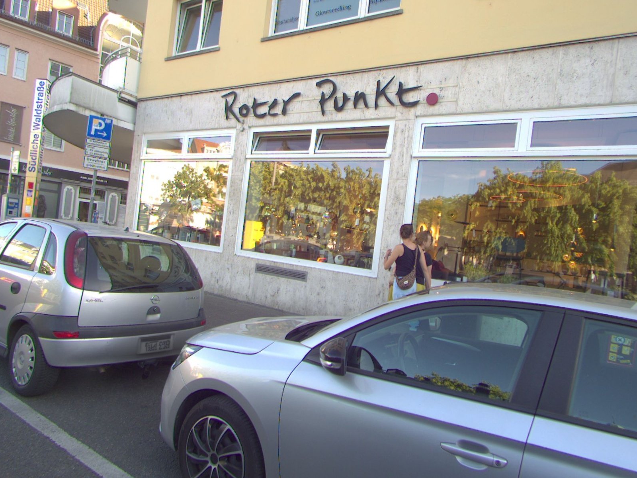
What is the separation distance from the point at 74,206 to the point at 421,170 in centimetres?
2468

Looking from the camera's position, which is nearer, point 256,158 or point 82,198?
point 256,158

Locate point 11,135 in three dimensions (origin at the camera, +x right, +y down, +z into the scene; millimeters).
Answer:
(-17312, -5596, 22730)

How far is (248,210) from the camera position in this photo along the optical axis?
27.5 feet

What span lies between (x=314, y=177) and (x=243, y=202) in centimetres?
824

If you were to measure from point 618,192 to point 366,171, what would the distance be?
680cm

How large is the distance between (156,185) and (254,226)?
370 centimetres

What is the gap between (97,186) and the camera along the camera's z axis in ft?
83.4

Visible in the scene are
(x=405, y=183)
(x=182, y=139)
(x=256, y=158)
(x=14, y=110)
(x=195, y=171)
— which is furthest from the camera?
(x=14, y=110)

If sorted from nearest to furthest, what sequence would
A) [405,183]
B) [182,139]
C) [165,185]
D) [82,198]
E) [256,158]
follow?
[405,183] < [256,158] < [182,139] < [165,185] < [82,198]

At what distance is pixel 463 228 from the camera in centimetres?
1109

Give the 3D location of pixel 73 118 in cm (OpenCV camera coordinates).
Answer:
(-604, -286, 993)

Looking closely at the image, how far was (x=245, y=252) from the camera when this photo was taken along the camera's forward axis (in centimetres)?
821

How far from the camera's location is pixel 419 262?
196 inches

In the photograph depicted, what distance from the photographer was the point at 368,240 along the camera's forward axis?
80.9 feet

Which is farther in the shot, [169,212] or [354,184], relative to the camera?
[354,184]

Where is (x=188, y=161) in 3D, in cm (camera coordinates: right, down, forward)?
(-303, -174, 929)

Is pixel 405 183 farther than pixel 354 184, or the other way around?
pixel 354 184

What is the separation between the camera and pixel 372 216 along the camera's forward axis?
27630mm

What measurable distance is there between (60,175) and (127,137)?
1653 centimetres

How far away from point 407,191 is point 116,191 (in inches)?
969

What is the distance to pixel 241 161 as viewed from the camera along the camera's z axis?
8340 mm

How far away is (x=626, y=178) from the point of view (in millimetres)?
8291
